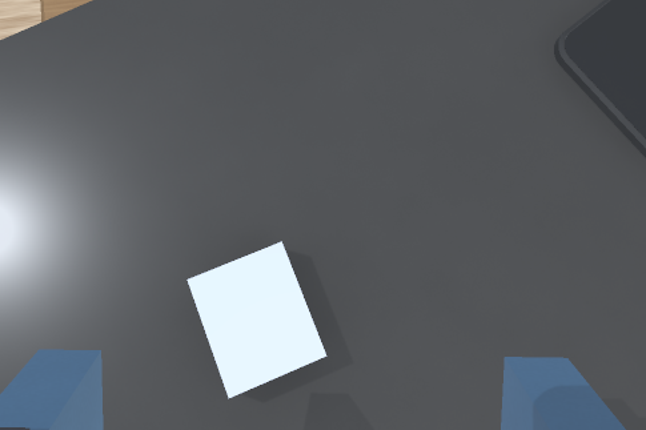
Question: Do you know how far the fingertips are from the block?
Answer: 10.1 centimeters

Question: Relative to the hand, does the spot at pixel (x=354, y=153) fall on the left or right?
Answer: Right

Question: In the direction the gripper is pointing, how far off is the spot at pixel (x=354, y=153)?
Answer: 14.7 centimeters

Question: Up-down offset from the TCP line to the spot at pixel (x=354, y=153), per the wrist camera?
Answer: Up by 2.6 centimeters

